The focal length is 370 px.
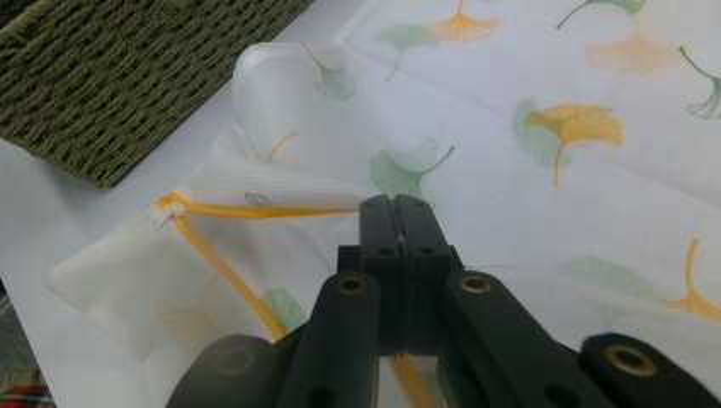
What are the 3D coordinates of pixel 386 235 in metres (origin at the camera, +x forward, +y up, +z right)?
(0.091, -0.008, 0.007)

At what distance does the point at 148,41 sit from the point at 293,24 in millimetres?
126

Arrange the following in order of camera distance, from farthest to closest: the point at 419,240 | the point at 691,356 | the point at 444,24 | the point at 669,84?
the point at 444,24, the point at 669,84, the point at 691,356, the point at 419,240

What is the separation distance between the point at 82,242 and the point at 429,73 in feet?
1.017

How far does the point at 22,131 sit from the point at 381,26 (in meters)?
0.278

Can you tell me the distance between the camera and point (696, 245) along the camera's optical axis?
0.190 m

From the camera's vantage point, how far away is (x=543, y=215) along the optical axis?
0.216 metres

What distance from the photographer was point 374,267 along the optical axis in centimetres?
8.3

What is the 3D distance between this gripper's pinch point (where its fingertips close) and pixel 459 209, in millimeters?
129

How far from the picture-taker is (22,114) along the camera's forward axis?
25.0 cm

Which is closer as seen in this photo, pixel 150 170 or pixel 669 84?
pixel 669 84

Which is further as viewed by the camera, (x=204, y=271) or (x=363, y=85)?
(x=363, y=85)

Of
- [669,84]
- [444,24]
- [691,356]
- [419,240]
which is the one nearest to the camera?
[419,240]

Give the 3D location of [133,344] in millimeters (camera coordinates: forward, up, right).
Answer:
(237, -91, -146)

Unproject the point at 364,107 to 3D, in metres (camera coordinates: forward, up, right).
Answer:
(0.280, 0.072, 0.004)

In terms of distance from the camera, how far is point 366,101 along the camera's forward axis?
28.3 centimetres

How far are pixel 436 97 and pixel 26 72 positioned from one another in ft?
0.904

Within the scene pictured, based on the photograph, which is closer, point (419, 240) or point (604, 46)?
point (419, 240)

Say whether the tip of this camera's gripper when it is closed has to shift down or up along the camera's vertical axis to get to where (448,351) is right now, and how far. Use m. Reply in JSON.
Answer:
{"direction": "down", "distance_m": 0.024}

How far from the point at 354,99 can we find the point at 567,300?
0.197 metres

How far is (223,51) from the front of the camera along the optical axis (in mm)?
322

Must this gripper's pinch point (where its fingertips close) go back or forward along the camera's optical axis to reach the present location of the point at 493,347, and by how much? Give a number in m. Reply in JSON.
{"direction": "back", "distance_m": 0.057}

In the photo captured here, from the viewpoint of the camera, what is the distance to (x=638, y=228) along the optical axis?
0.200m

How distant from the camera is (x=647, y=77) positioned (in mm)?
234

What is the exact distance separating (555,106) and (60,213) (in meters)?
0.407

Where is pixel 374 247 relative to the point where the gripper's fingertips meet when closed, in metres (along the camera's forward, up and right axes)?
(-0.026, -0.004, -0.005)

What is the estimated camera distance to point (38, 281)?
29.7 centimetres
